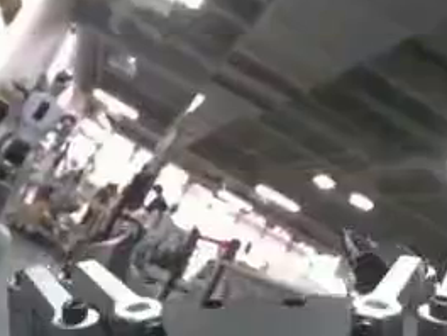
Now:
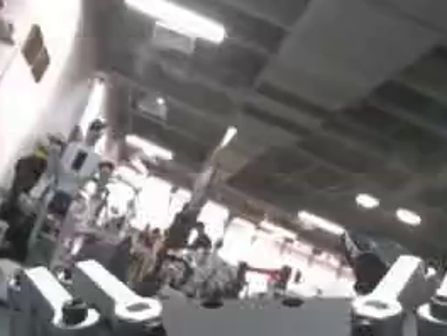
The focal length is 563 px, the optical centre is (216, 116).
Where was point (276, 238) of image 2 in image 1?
[232, 208]
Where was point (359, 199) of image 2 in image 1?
[317, 179]
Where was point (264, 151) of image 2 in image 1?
[229, 122]
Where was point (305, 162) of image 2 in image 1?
[268, 137]
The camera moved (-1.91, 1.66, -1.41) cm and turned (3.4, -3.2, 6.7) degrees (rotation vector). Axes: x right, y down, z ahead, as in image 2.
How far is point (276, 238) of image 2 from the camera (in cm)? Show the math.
In image 1: (232, 208)
Lens distortion: small
With the camera's turn undone = (232, 208) rotated by (-3.4, 3.2, -6.7) degrees = (277, 239)
Shift in x = 277 − 276 = 1 px, too small to triangulate
Depth by eye ≈ 753.0 cm
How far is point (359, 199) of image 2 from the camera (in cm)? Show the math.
In image 1: (317, 179)
Lens distortion: small
With the camera's turn undone = (317, 179) rotated by (-3.4, 3.2, -6.7) degrees = (360, 200)
Shift in x = 360 − 359 = 1 px, too small to triangulate
Depth by eye ≈ 825.1 cm
